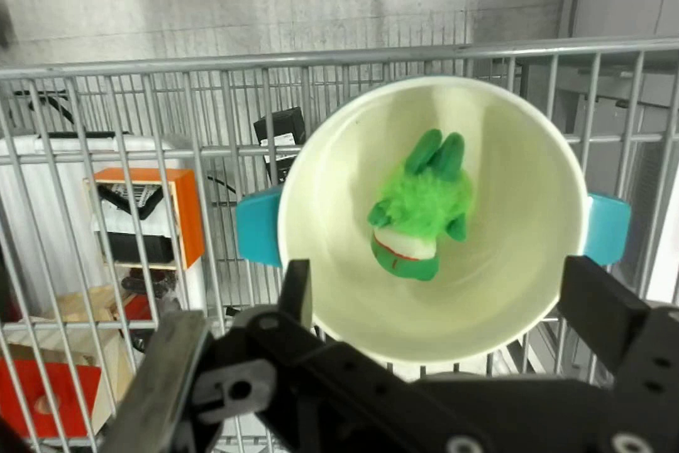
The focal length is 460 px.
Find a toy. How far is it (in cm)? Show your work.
Position in the image: (424, 207)
Endpoints: (383, 268), (463, 161)
Apparent size = √((463 - 383)² + (268 - 161)²) = 134 px
True size ≈ 6.4 cm
Depth = focal length × true size / apparent size = 460 × 6.4 / 134 = 22.0 cm
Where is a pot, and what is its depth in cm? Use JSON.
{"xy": [457, 333], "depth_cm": 21.9}
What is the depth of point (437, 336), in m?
0.221
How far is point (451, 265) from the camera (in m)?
0.245
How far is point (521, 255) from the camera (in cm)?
22.1
